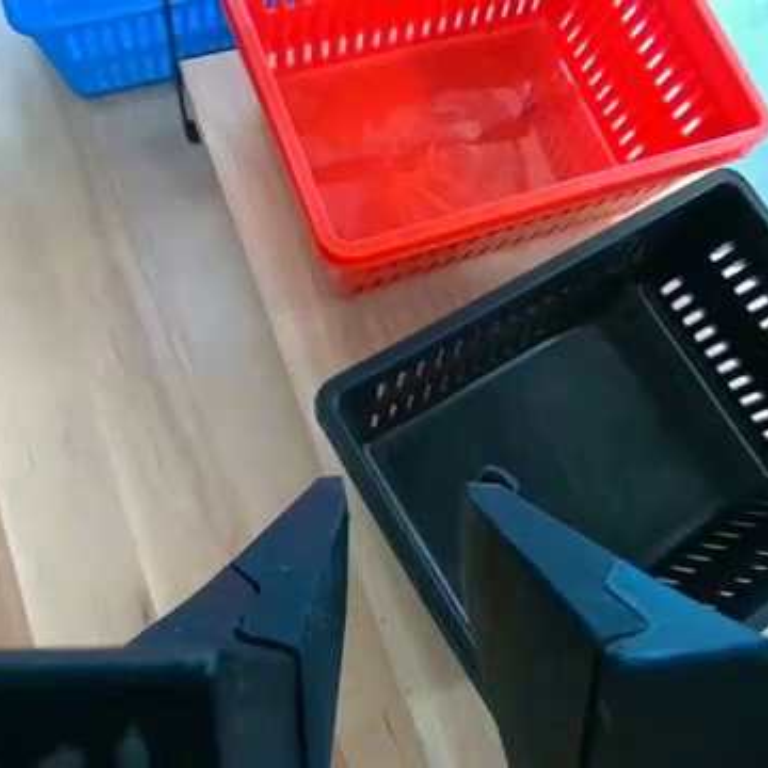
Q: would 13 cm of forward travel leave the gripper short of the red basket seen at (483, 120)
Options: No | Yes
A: Yes
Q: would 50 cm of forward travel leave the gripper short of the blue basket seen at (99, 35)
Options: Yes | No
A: No
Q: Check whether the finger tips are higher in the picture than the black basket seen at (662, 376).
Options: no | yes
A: no
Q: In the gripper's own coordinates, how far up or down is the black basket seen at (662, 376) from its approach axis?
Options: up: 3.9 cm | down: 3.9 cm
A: down: 3.9 cm
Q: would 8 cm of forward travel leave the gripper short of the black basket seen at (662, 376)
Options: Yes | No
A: Yes
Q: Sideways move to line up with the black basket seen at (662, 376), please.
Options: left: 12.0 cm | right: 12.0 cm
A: right: 12.0 cm
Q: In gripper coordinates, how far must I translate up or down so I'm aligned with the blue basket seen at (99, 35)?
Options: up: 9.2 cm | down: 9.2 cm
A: up: 9.2 cm
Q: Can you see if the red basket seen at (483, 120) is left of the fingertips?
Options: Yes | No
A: No
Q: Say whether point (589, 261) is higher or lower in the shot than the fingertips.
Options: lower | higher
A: higher
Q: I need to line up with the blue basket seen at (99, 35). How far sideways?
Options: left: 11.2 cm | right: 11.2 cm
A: left: 11.2 cm
